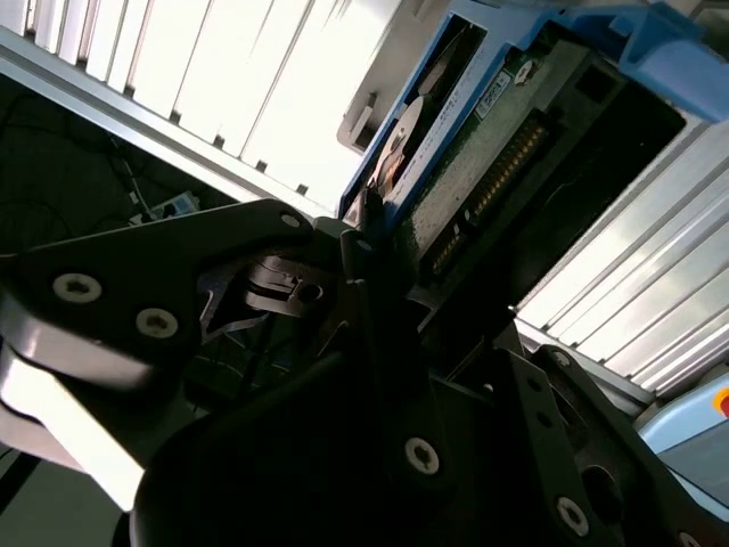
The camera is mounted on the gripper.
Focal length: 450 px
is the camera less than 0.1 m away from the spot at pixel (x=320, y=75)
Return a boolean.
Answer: false
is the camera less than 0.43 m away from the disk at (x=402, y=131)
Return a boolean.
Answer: true
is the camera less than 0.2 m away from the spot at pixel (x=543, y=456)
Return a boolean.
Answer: true
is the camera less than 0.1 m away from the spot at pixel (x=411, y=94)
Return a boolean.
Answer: false
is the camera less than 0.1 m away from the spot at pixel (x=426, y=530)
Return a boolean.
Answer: true
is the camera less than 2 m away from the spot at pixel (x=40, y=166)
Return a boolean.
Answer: true
